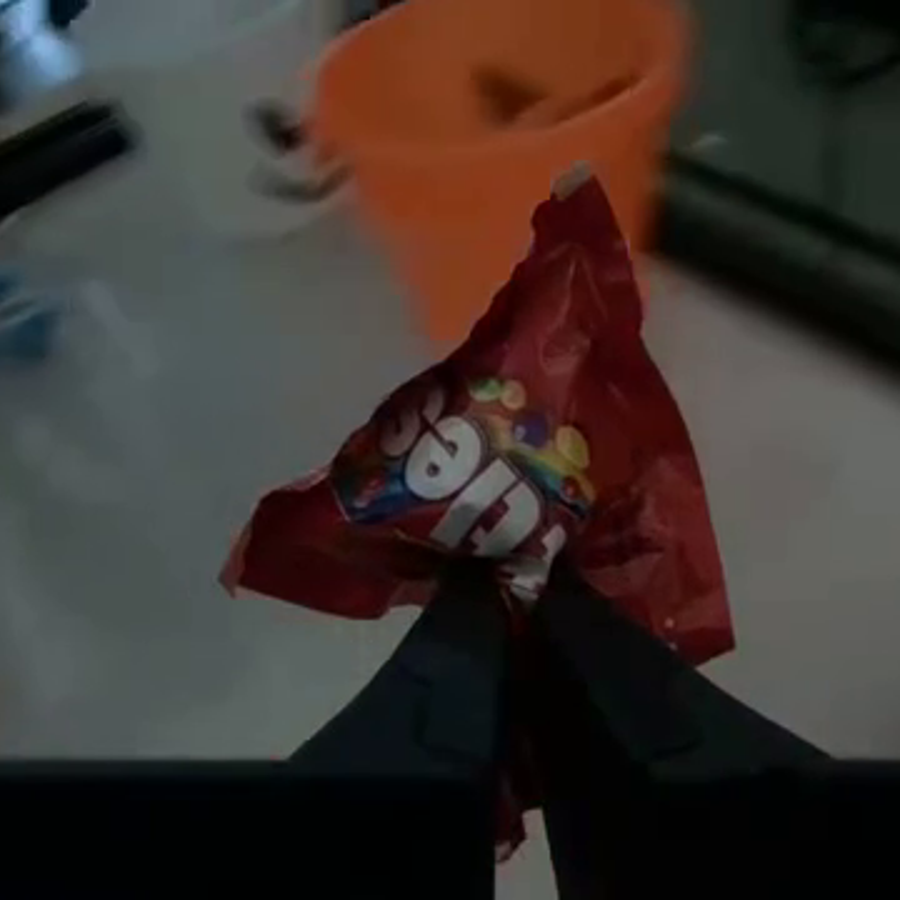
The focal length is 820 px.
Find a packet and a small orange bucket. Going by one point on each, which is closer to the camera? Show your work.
Packet: at (516, 463), depth ~ 10.0 cm
Small orange bucket: at (483, 91), depth ~ 38.7 cm
Depths: 10.0 < 38.7
Closer to the camera: packet
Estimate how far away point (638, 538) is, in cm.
10.8
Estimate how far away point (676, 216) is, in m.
0.390
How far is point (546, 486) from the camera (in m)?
0.100
